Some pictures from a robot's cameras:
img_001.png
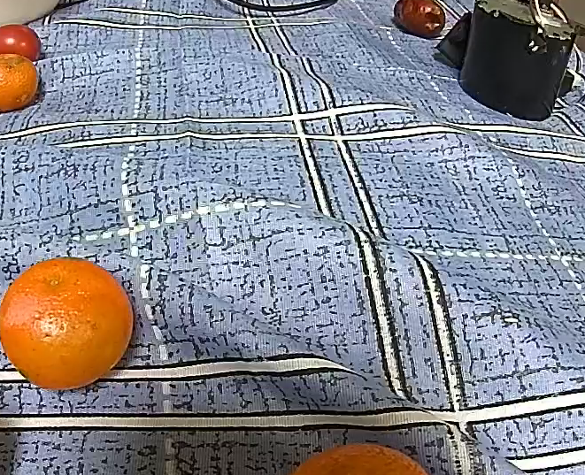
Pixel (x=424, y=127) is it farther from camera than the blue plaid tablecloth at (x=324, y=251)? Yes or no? Yes.
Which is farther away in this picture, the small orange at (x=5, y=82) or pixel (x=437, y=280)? small orange at (x=5, y=82)
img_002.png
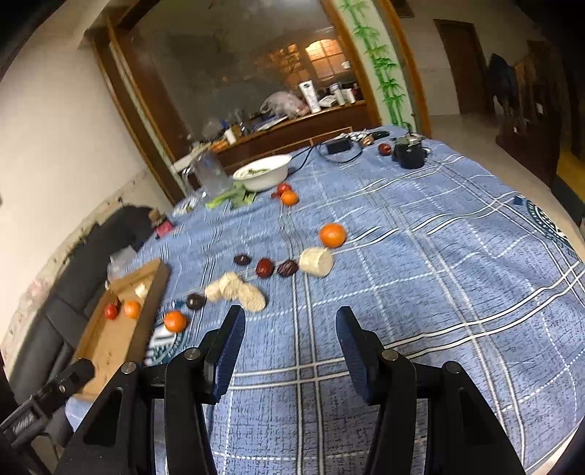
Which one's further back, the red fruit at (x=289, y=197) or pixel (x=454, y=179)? red fruit at (x=289, y=197)
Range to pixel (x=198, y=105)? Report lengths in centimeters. 112.9
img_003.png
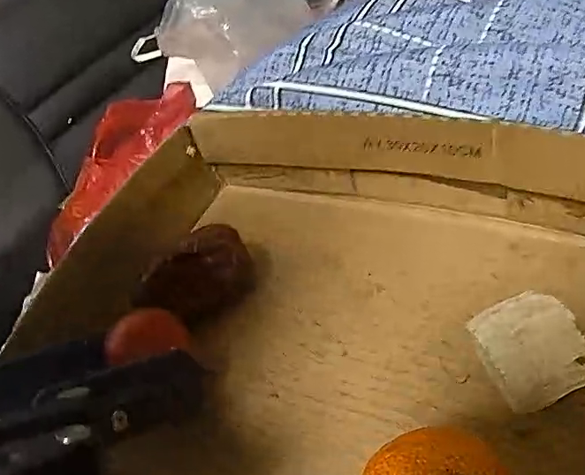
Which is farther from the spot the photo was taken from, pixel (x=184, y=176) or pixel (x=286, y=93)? pixel (x=286, y=93)
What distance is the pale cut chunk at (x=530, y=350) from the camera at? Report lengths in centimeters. 11.4
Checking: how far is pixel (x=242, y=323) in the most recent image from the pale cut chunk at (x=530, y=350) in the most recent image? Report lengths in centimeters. 9.8
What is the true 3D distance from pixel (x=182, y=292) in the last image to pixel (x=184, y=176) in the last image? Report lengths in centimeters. 6.5
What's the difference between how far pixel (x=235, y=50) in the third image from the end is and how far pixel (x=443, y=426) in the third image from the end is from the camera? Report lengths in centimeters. 18.0
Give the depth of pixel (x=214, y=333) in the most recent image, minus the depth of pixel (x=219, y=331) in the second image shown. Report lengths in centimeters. 8.8
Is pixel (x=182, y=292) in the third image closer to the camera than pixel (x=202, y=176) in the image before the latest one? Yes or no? Yes.
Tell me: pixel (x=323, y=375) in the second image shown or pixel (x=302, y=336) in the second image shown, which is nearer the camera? pixel (x=323, y=375) in the second image shown
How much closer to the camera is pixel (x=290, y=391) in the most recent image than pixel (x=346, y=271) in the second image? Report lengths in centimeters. 9.5
